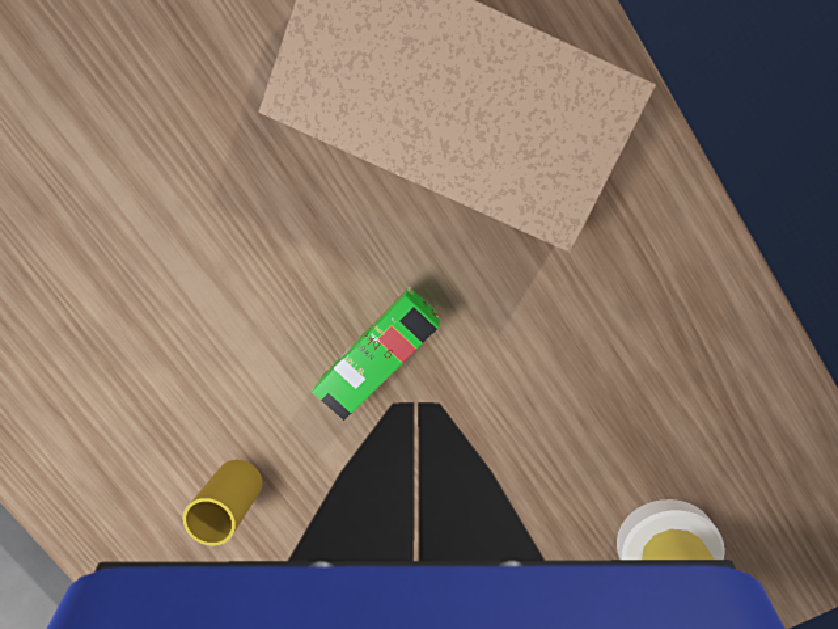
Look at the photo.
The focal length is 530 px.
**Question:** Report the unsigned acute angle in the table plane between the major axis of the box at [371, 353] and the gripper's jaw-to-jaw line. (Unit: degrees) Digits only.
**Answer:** 46

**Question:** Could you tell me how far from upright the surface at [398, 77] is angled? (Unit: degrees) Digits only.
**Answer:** 90

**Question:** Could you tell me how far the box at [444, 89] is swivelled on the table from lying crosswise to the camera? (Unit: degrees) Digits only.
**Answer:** 24

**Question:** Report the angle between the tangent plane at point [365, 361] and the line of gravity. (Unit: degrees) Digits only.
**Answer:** 90

